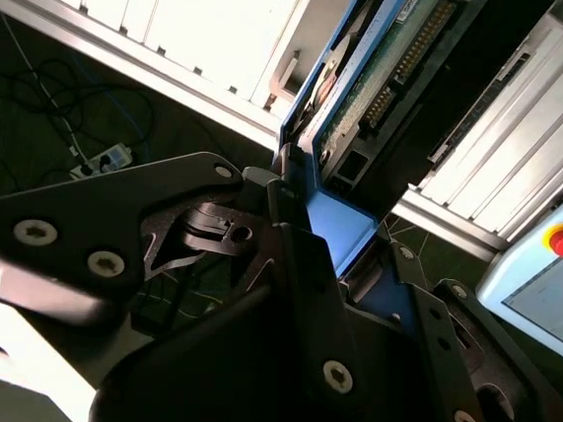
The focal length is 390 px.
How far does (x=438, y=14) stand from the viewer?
109 mm

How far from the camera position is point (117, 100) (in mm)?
1285

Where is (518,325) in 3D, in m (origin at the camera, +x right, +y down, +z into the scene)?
(0.316, 0.154, 0.507)

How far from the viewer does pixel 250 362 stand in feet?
0.225

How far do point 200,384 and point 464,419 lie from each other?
0.049 m

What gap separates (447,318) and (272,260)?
46 mm

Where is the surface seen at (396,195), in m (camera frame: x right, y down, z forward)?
(0.037, -0.005, 0.125)

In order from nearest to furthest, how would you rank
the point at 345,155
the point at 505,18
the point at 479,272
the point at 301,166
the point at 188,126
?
the point at 505,18, the point at 345,155, the point at 301,166, the point at 188,126, the point at 479,272

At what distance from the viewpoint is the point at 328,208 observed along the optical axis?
0.125 metres

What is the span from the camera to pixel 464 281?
1.583 meters

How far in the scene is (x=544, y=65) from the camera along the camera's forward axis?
0.381 metres

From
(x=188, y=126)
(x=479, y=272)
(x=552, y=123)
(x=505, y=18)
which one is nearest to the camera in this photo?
(x=505, y=18)

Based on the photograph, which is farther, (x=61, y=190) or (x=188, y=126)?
(x=188, y=126)

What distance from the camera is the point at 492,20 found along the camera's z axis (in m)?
0.099

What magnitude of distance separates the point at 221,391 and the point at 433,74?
3.82 inches

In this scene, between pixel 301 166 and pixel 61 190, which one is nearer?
pixel 61 190

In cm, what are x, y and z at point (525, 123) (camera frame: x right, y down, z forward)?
(26.3, -9.4, 41.0)

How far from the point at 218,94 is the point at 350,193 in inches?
12.72

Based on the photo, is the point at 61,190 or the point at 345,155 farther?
the point at 345,155

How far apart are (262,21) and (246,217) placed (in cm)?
32.5

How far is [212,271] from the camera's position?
1533 millimetres

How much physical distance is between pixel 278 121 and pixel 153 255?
349 millimetres

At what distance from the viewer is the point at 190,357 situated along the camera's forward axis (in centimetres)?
6.4
